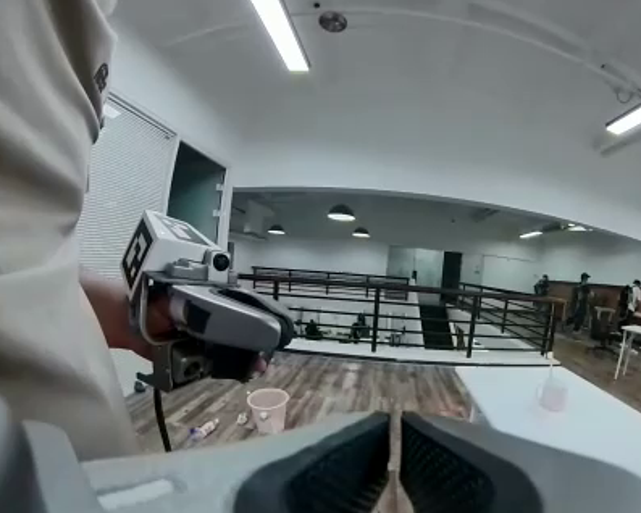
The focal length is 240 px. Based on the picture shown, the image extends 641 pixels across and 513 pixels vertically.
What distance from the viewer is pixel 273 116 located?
310.9 cm

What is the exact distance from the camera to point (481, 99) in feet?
7.75

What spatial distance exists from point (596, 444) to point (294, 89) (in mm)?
3976

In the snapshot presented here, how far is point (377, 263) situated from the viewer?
23.743 feet

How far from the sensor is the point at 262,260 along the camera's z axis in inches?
325.34

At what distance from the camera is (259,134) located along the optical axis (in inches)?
125.20

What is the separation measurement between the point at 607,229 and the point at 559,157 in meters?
1.34

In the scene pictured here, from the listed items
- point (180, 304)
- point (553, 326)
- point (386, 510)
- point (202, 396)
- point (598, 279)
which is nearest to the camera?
point (180, 304)

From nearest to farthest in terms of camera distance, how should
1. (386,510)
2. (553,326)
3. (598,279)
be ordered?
(386,510), (553,326), (598,279)

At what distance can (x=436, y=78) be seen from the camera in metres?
2.48

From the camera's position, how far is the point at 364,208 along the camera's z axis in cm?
689.4

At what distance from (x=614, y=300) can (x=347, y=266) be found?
7.42m

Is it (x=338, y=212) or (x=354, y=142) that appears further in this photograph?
(x=338, y=212)

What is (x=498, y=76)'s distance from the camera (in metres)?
2.23

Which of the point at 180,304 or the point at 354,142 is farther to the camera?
the point at 354,142

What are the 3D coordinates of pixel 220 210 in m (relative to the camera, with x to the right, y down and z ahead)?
(-1.281, -0.588, 3.188)

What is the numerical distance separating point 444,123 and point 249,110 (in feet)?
8.29

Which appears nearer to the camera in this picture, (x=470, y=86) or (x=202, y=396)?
(x=202, y=396)

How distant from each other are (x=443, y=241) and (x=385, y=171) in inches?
179.07

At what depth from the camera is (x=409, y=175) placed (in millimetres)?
2674

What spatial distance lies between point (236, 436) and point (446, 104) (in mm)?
3868

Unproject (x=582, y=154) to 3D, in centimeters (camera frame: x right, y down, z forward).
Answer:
(343.7, -164.5, 202.8)

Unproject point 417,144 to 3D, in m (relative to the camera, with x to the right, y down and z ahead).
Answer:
(1.070, -1.371, 2.636)
